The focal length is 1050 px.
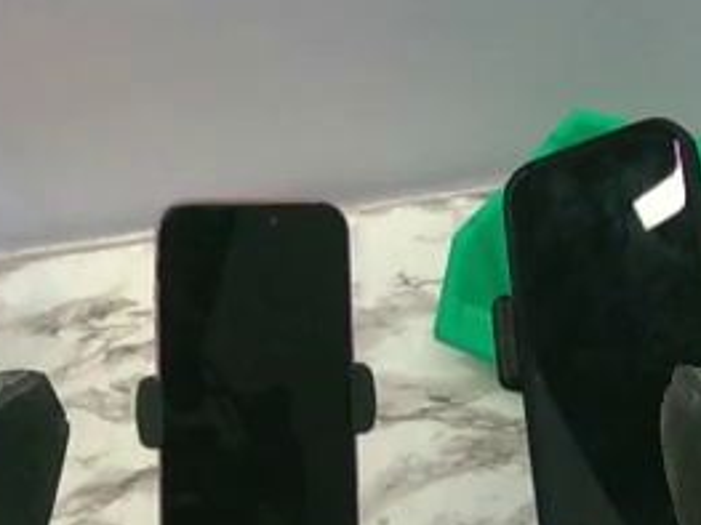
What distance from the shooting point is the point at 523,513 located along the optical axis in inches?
22.52

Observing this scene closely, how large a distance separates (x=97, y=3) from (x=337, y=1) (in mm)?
169

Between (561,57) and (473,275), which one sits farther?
(561,57)

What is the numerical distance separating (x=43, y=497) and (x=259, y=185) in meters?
0.693

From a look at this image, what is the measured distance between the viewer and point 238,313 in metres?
0.379

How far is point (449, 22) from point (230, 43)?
0.512 feet

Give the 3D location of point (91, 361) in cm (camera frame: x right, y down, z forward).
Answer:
(-18.6, 7.1, 76.3)

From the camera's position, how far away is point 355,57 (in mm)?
743

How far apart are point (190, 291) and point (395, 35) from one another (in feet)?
1.310

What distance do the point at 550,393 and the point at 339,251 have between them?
0.302ft

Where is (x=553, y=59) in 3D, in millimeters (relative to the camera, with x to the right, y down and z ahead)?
(142, -142, 728)

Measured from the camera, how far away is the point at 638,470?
0.335 m

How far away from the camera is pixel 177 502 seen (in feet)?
1.206

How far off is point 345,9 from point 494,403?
288 mm

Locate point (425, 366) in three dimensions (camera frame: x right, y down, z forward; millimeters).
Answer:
(49, 67, 673)

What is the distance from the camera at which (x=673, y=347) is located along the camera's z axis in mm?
336

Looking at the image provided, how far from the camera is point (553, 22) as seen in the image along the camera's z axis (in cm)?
70.8

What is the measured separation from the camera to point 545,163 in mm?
385

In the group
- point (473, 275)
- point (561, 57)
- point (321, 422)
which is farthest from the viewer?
point (561, 57)

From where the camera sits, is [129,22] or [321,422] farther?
[129,22]

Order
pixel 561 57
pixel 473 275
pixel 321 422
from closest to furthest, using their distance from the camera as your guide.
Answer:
pixel 321 422
pixel 473 275
pixel 561 57

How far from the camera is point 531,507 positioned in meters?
0.572
